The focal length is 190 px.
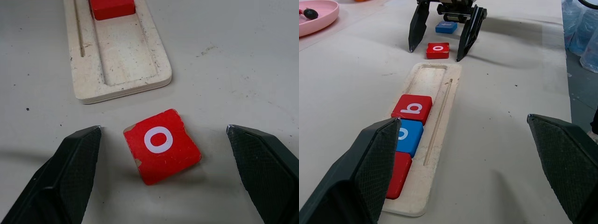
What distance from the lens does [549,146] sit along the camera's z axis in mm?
84

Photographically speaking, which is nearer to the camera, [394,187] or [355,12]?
[394,187]

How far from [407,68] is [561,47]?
8.56 inches

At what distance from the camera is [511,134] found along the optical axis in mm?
153

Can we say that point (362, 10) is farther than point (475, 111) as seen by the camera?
Yes

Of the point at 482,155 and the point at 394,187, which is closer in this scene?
the point at 394,187

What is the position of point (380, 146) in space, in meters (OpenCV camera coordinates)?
(-0.029, 0.014, 0.075)

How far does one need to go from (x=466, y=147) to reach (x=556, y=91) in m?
0.119

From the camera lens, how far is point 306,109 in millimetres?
191

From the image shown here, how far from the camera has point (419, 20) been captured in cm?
26.7

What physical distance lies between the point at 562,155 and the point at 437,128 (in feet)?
0.329

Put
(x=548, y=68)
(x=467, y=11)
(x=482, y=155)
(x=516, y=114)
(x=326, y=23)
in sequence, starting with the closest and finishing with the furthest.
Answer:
(x=482, y=155) → (x=516, y=114) → (x=548, y=68) → (x=467, y=11) → (x=326, y=23)

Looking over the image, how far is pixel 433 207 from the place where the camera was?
0.380ft

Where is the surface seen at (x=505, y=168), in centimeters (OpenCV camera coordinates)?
(4.0, 4.0, 13.2)

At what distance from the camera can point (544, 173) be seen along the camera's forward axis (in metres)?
0.089

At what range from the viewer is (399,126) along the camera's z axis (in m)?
0.105

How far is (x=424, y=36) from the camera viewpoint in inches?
12.00

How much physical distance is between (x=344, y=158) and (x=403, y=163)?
0.067m

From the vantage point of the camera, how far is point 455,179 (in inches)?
5.05

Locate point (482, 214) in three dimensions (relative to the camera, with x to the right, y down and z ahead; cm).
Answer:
(2.0, 6.2, 11.2)

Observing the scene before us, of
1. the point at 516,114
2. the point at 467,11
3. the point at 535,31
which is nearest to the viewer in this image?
the point at 516,114

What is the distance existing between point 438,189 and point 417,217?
22 mm
